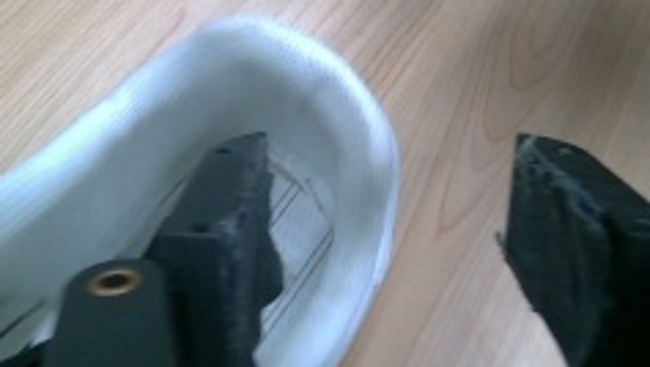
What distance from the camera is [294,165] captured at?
0.209 m

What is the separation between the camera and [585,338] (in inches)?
3.21

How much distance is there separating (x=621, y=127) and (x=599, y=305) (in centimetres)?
21.0

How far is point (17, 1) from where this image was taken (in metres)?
0.219

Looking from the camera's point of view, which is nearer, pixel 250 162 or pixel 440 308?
pixel 250 162

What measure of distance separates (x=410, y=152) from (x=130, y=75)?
10.9 cm

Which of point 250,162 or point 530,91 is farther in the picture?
point 530,91

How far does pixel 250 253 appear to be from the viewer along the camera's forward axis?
0.088 metres

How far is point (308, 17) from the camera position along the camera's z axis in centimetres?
24.4

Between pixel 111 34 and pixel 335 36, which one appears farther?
pixel 335 36

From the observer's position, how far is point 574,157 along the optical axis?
9.8cm

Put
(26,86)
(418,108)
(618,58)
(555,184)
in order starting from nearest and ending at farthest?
(555,184) → (26,86) → (418,108) → (618,58)

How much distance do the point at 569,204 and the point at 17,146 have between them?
0.181 metres

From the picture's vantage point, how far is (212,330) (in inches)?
3.05

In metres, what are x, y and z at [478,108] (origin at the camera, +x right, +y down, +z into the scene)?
(0.064, -0.032, 0.247)

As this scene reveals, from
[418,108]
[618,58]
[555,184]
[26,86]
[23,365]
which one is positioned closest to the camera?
[23,365]

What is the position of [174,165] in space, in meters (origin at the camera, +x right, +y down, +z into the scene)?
(-0.051, -0.006, 0.201)

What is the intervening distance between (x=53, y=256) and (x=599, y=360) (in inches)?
6.20

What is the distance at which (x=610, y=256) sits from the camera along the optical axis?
0.076m

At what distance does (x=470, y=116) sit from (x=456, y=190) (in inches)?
1.35

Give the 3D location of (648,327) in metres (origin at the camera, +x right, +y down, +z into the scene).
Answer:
(0.042, 0.019, 0.077)

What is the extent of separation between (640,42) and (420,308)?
0.572 ft

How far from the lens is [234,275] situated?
0.256ft
